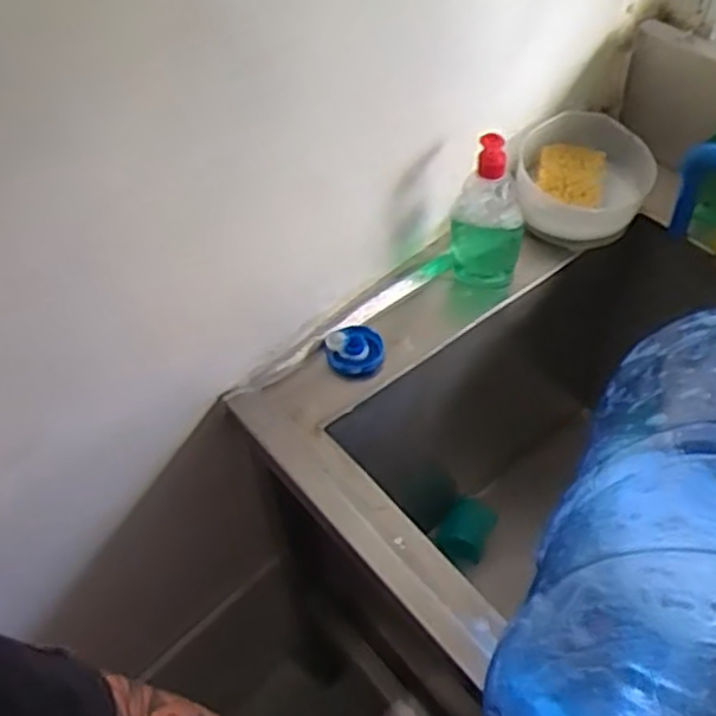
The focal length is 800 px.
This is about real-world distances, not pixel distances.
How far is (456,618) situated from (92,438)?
31.7cm

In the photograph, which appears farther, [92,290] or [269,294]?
[269,294]

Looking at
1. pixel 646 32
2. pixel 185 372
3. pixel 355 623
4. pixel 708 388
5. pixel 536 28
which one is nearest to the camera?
pixel 708 388

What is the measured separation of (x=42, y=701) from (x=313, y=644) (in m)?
0.94

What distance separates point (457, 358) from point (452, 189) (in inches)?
6.88

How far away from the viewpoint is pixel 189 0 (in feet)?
2.05

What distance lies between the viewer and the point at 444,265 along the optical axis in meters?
0.84

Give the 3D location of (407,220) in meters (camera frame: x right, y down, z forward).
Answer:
(0.050, -0.138, 0.801)

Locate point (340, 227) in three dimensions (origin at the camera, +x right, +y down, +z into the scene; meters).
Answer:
(-0.016, -0.119, 0.727)

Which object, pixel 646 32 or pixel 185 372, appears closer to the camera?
pixel 185 372

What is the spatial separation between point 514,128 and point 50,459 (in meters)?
0.56

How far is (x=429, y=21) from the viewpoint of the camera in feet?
2.27

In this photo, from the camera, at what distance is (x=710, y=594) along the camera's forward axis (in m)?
0.36

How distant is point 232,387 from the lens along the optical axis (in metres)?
0.73

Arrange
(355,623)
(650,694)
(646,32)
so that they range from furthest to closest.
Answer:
1. (355,623)
2. (646,32)
3. (650,694)

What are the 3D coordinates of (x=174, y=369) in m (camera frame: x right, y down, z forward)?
(-0.152, 0.010, 0.660)

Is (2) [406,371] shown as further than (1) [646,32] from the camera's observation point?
No

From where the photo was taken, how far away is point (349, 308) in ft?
2.62

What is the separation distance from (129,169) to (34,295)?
4.12 inches

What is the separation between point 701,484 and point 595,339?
0.49 meters

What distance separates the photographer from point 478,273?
2.712 feet

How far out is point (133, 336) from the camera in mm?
606

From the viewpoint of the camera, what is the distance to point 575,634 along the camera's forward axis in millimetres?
398
